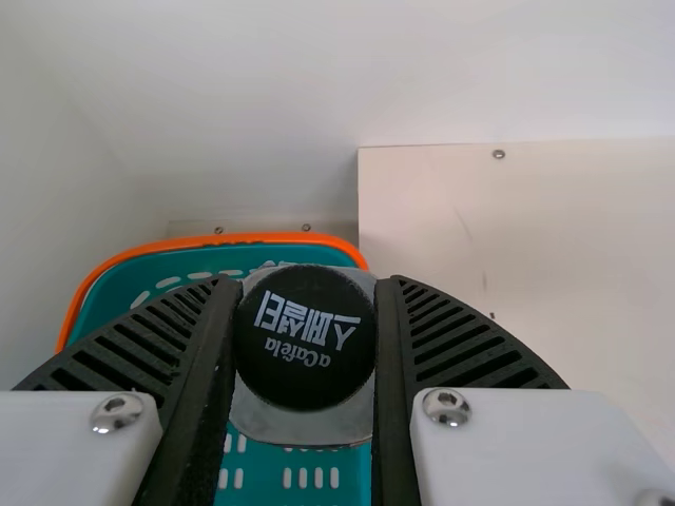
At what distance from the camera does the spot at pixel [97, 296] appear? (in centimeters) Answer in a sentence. The spot at pixel [97, 296] is at a depth of 38.7 cm.
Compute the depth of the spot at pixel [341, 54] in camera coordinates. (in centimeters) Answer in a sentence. The photo places the spot at pixel [341, 54] at a depth of 41.1 cm.
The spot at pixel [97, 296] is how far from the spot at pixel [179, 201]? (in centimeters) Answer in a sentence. The straight-line distance between the spot at pixel [179, 201] and the spot at pixel [97, 296] is 25.4 cm.
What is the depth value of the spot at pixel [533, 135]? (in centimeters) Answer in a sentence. The estimated depth of the spot at pixel [533, 135] from the camera is 49.6 cm.
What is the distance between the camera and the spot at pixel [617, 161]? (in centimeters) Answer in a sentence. From the viewpoint of this photo, the spot at pixel [617, 161] is 47.7 cm away.
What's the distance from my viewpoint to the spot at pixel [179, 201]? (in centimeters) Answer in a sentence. The depth of the spot at pixel [179, 201] is 61.4 cm.
